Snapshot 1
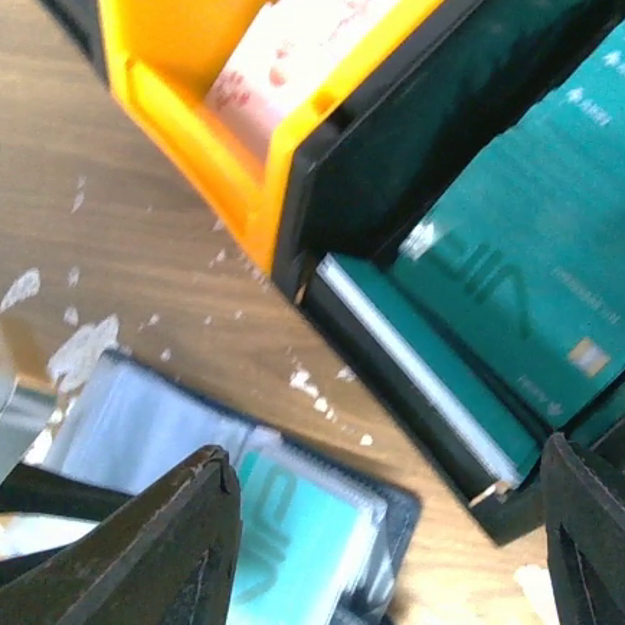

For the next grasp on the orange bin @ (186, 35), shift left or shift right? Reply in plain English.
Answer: Left, I think.
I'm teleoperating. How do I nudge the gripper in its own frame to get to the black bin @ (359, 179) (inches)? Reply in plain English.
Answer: 0.4 inches to the left, 0.9 inches up and 4.0 inches forward in the gripper frame.
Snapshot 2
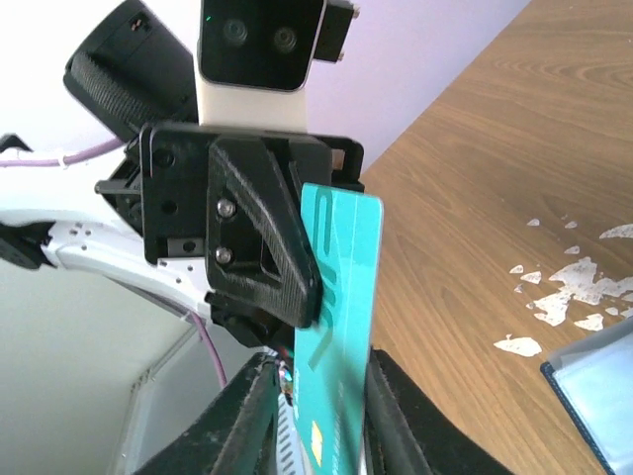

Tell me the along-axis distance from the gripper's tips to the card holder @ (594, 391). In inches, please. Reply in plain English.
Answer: Roughly 4.1 inches ahead of the tips.
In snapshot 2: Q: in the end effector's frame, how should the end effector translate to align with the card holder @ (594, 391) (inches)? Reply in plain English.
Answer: Shift 6.8 inches to the right and 4.8 inches down.
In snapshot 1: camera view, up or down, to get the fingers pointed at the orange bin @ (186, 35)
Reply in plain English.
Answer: Shift up.
